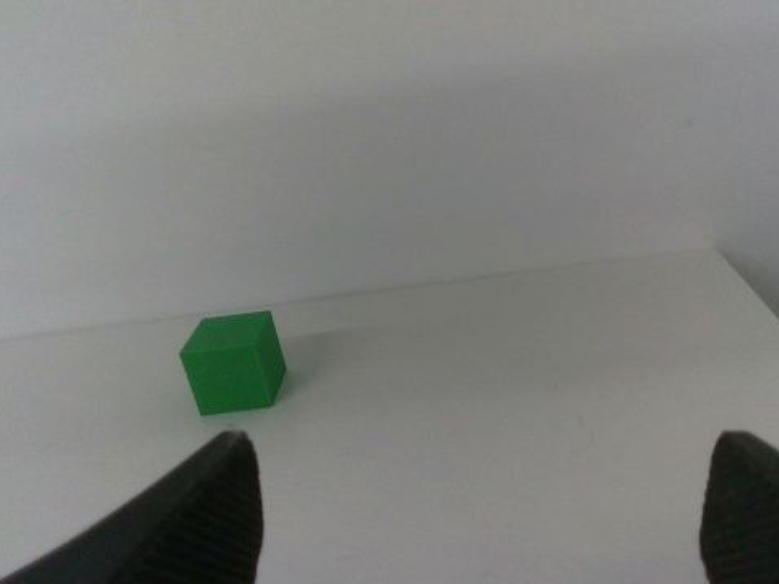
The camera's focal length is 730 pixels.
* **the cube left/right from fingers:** Left 14.7 cm.
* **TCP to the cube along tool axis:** 34.1 cm.
